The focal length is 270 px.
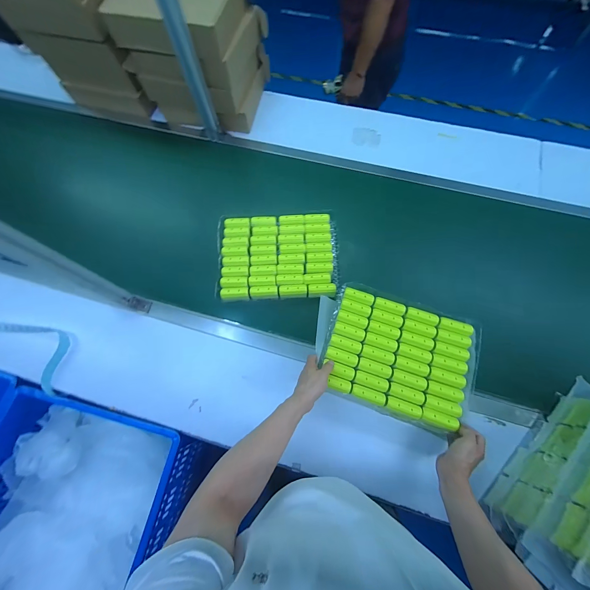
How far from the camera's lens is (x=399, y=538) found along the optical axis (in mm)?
312

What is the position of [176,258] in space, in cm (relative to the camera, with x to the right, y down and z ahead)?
(-42.7, -13.0, 97.5)

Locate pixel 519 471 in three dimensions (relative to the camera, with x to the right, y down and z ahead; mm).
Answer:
(500, 392, 603)

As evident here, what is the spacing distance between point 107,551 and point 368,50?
1750 mm

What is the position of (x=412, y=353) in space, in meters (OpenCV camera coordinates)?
(0.279, 0.139, 0.646)

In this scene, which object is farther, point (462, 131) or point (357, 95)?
point (357, 95)

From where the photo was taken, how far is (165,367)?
28.72 inches

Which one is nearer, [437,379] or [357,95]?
[437,379]

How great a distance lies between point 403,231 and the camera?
3.159 ft

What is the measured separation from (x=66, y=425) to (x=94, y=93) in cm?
116.8

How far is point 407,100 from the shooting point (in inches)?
77.37

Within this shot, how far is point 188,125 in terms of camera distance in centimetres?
98.8

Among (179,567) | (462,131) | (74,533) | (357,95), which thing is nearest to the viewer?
(179,567)

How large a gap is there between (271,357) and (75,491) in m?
0.698

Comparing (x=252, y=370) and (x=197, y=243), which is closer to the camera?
(x=252, y=370)

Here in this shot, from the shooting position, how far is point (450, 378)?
61.8cm

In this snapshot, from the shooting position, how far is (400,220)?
3.136ft

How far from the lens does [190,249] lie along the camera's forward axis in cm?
102.7

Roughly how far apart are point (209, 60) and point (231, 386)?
91.9 centimetres

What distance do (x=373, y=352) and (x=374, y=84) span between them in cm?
112.2

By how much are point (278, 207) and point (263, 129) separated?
28.3cm

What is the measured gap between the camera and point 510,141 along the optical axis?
0.926 m

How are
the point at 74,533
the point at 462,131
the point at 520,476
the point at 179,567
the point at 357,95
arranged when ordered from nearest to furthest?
1. the point at 179,567
2. the point at 520,476
3. the point at 74,533
4. the point at 462,131
5. the point at 357,95
